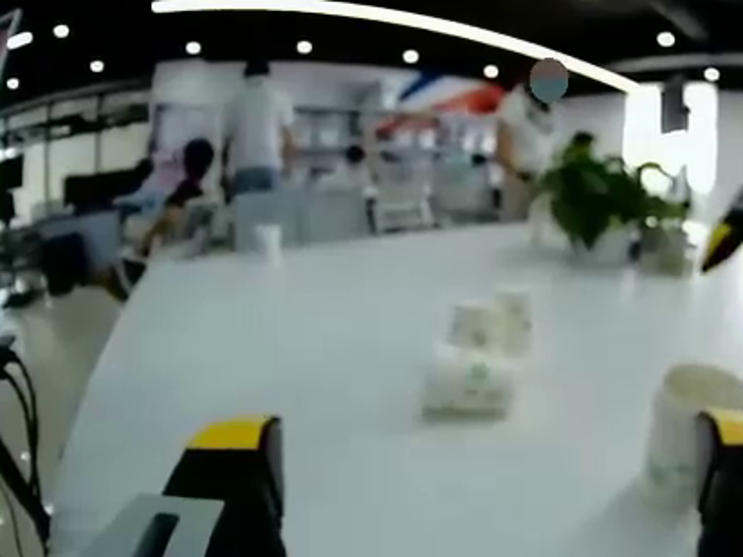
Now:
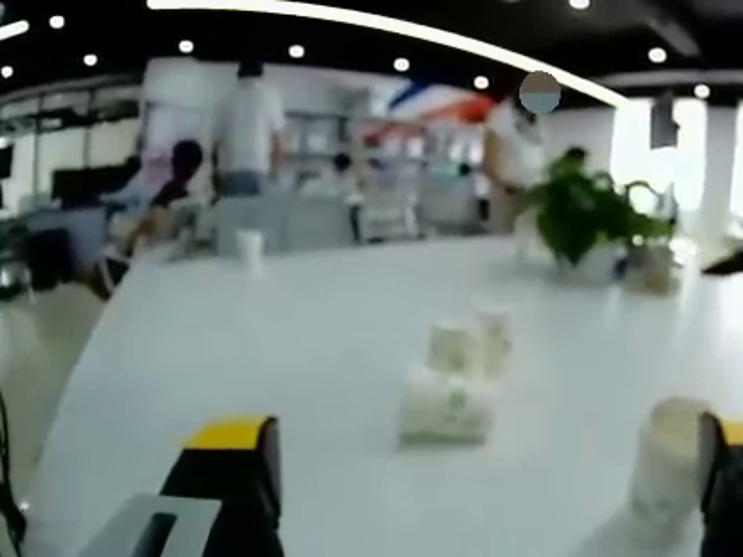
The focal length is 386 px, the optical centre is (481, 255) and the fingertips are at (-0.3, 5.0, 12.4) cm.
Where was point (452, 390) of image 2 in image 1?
[473, 365]
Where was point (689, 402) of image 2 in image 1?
[704, 369]
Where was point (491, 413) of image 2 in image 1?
[512, 387]
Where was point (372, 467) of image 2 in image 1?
[393, 443]
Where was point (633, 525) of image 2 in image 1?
[649, 493]
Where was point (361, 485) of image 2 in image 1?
[385, 459]
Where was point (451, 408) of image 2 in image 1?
[473, 382]
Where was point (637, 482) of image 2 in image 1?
[653, 449]
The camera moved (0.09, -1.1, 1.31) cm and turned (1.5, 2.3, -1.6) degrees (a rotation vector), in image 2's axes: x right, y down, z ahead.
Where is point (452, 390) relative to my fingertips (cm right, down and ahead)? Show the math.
In image 1: (473, 365)
Lens distortion: too large to triangulate
Depth by eye ~ 32.8 cm
Right of the camera ~ -2.6 cm
Down from the camera ~ 12.0 cm
From the fingertips = (right, down, depth) - fingertips = (-2.6, 12.0, 32.8) - (-0.3, 5.0, 12.4) = (-2.3, 7.0, 20.4) cm
If I closed now, would that point be between the fingertips? no
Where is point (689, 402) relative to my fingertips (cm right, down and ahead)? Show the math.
In image 1: (704, 369)
Lens distortion: too large to triangulate
Depth by eye ~ 23.9 cm
Right of the camera ~ 15.4 cm
Down from the camera ~ 10.8 cm
From the fingertips = (right, down, depth) - fingertips = (15.4, 10.8, 23.9) - (-0.3, 5.0, 12.4) = (15.7, 5.8, 11.5) cm
If I closed now, would that point be between the fingertips? no
